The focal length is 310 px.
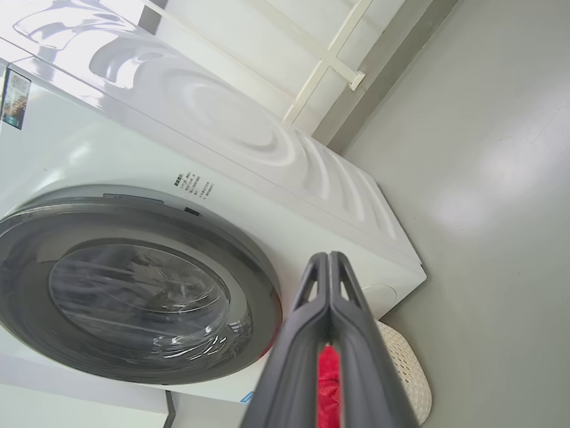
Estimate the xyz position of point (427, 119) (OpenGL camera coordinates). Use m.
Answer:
(0.395, 0.262, -0.810)

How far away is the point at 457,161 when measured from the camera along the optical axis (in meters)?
0.65

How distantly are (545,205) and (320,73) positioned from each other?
910mm

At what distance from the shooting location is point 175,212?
42.2cm

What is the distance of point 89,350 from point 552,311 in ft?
2.59

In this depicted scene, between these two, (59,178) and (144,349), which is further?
(144,349)

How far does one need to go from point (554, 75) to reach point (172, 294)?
84.2cm

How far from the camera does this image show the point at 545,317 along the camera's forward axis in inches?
14.99

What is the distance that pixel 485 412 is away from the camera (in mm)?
403

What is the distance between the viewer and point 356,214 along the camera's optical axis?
0.59m

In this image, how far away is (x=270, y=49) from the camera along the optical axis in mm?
1150

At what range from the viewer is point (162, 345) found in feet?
2.15

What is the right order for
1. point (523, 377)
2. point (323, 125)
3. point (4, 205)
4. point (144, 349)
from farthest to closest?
point (323, 125), point (144, 349), point (4, 205), point (523, 377)

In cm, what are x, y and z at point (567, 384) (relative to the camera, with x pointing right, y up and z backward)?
(34.3, -20.9, -32.9)

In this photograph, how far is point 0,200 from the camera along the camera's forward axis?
0.43m

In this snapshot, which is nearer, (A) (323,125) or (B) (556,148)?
(B) (556,148)

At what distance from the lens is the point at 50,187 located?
42.4 cm

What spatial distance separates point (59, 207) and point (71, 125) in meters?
0.10

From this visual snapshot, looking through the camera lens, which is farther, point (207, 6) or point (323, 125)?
point (323, 125)

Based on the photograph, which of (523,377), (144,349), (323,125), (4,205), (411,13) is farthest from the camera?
(323,125)

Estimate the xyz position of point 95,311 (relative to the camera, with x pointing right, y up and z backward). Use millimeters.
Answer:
(-358, -185, -609)

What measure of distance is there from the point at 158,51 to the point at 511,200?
0.73 meters

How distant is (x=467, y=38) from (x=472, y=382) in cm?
86.5
